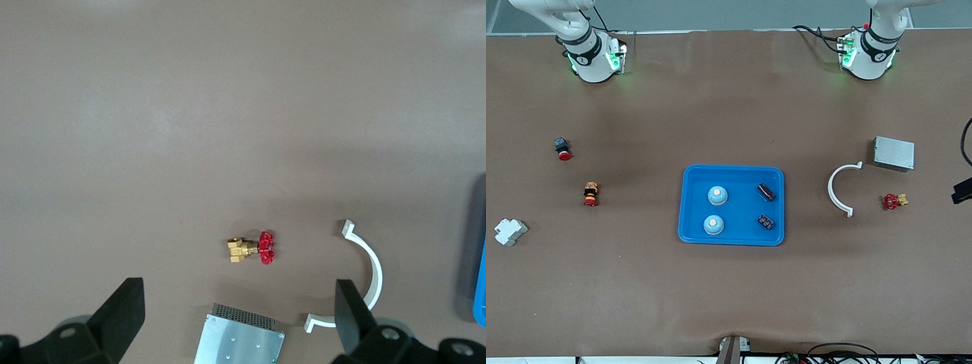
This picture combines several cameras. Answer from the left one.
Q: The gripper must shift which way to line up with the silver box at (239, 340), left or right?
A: Left
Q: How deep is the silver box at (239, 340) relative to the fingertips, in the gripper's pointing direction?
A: Approx. 33.9cm
